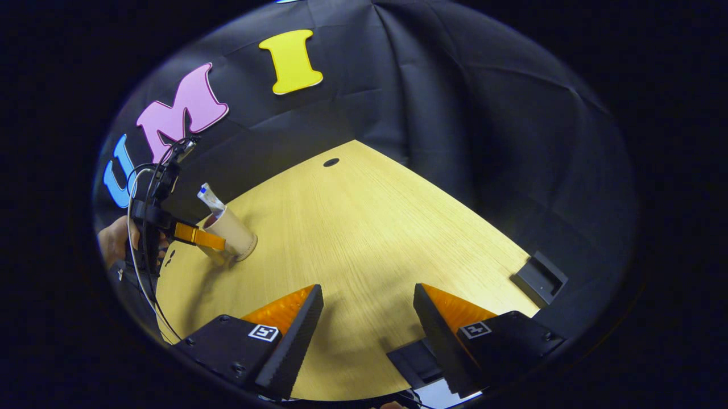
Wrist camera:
Question: Say the depth of the coaster near <249, 250>.
Answer: About 333 millimetres.

Question: How far back from the lens is the spot at pixel <373, 123>?
Answer: About 639 millimetres.

Question: What is the direct line distance between the spot at pixel <265, 264> and the coaster near <249, 250>?
Answer: About 77 millimetres.

Question: What's the depth of the spot at pixel <246, 141> in this frame?
Answer: About 488 millimetres.

Question: Find the depth of the spot at pixel <300, 176>.
Answer: About 554 millimetres.

